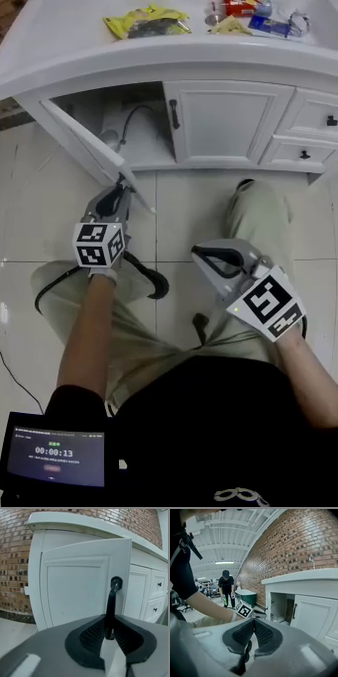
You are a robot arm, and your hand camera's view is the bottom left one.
Pixel (119,528) — depth? Report lengths in cm. -> 18.2 centimetres
Is pixel (78,538) further away from the camera than pixel (130,581)? -> nope
how far pixel (139,572) from pixel (85,521)
Report lengths in cm. -> 35.8 centimetres
depth of pixel (71,525)
Report lengths in cm. -> 18.3 centimetres
How far is pixel (161,585) from me, looking through this camera? Report lengths in cm. -> 33.7 centimetres
